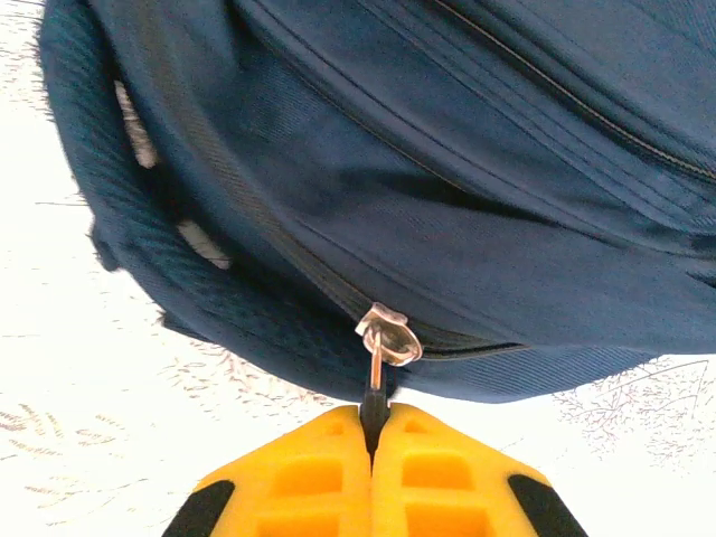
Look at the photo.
Please tell me the depth of the surface at (601, 329) as seen from the camera.

I'd estimate 128 mm.

From where the camera is, is the surface at (263, 87) the more distant one compared to the surface at (519, 469)? (Y/N)

Y

What is the distance between the camera and the surface at (209, 114)?

I'd say 135 mm.

camera to the surface at (267, 437) distance pls

It's about 151 mm away.

depth of the surface at (74, 407)

I'd estimate 149 mm.

depth from camera for the surface at (605, 507)

Close to 152 mm.

how far is it the surface at (519, 469) to the surface at (605, 507)

approx 120 mm

